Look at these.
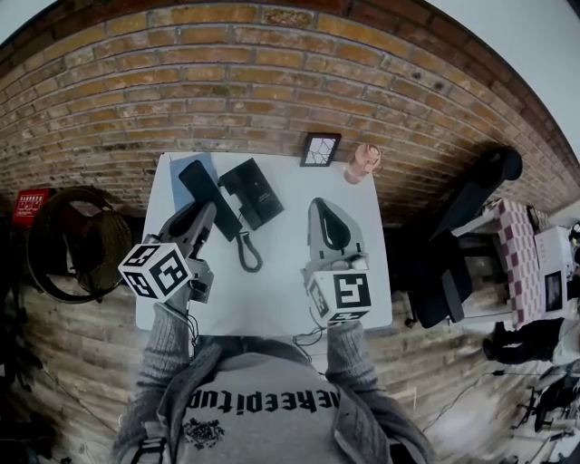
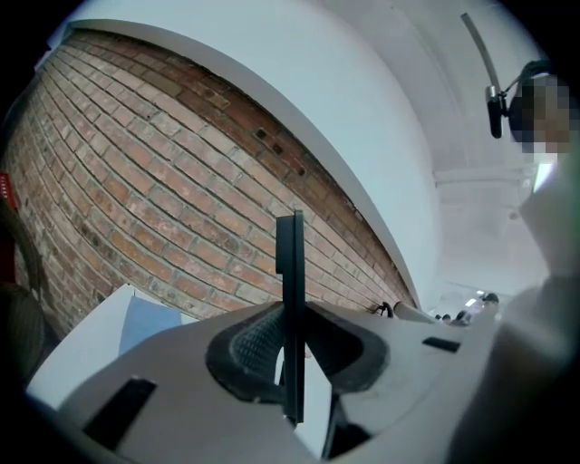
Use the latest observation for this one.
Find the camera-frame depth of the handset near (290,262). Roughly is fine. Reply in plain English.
The distance between the camera and the handset near (290,262) comes out to 4 inches.
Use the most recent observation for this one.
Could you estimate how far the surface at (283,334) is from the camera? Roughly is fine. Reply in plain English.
Along the camera's viewing axis, the surface at (283,334) is 4 inches out.
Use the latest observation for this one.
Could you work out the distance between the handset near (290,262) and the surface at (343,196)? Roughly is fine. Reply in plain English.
The distance from the handset near (290,262) to the surface at (343,196) is 22 inches.
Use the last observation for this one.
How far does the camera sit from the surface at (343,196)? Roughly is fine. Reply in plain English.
The distance from the camera to the surface at (343,196) is 23 inches.
